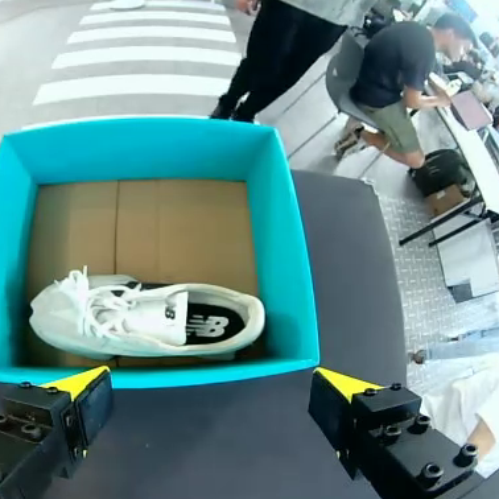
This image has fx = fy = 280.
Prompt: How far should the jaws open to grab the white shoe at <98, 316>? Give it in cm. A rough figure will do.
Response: The white shoe at <98, 316>: about 7 cm.

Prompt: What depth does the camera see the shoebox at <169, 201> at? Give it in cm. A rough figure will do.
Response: Its depth is about 42 cm.

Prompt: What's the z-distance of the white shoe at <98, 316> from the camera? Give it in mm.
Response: I'd say 280 mm.

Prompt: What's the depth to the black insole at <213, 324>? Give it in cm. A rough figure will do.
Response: Maybe 34 cm.

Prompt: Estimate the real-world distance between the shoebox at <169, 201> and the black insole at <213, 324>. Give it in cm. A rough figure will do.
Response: Somewhere around 20 cm.

